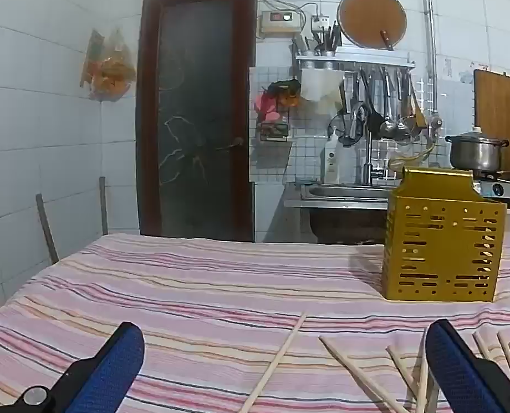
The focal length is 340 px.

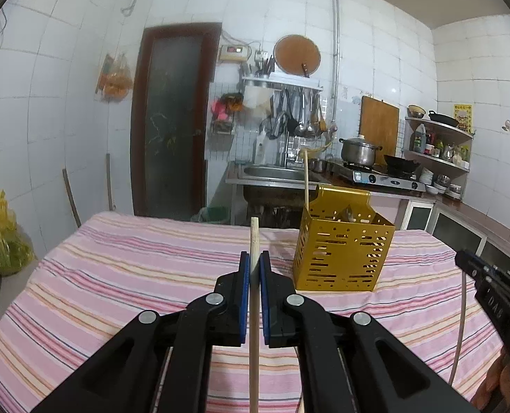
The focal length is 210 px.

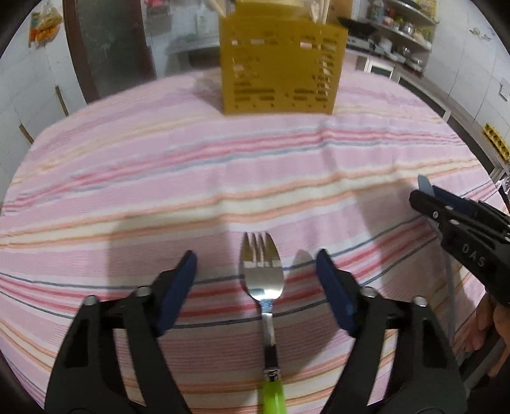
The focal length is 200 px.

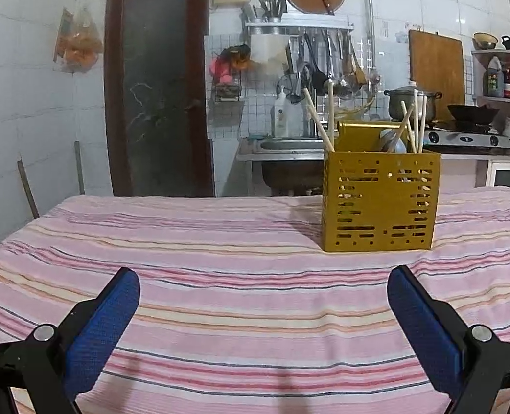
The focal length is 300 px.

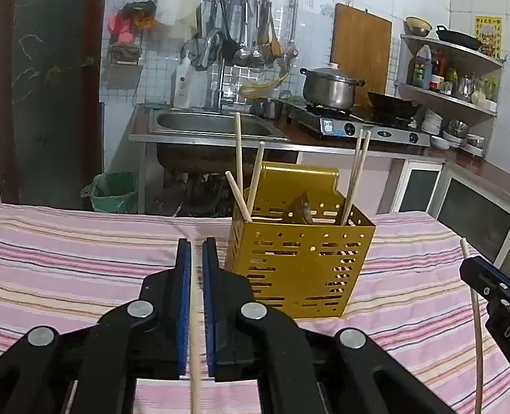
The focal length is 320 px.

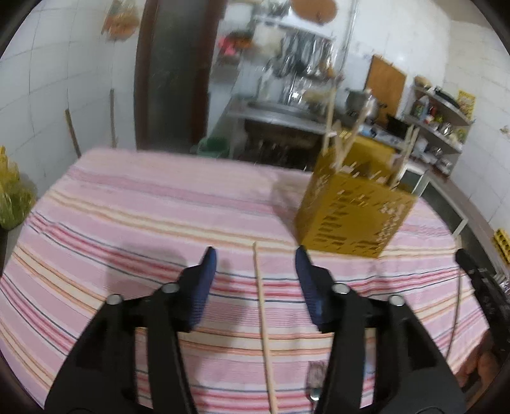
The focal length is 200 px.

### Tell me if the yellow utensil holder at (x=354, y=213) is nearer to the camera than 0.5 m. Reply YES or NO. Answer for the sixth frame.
YES

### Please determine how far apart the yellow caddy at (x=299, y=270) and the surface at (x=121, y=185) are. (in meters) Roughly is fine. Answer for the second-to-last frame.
1.3 m

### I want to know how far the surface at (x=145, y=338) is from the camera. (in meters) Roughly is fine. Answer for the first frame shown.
0.3 m

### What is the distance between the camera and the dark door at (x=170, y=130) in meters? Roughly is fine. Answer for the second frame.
1.5 m

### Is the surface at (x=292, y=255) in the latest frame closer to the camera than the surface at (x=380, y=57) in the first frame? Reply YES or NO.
YES

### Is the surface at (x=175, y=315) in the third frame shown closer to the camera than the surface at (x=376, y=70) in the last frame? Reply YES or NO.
YES

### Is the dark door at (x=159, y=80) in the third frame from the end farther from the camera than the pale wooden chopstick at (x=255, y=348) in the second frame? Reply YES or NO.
YES

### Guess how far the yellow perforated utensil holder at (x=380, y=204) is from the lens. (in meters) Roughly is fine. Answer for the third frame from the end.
0.4 m

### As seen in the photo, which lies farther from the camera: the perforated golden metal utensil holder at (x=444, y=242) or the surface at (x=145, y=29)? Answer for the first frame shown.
The surface at (x=145, y=29)

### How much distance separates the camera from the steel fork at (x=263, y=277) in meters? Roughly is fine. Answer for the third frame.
0.1 m

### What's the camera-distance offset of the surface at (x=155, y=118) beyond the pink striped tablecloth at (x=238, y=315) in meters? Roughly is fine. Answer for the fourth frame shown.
1.4 m

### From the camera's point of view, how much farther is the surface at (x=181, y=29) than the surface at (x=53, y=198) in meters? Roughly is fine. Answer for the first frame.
0.3 m

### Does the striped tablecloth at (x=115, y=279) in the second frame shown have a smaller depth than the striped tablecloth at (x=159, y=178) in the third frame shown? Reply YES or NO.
NO

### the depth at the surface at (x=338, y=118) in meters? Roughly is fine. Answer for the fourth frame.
1.5 m

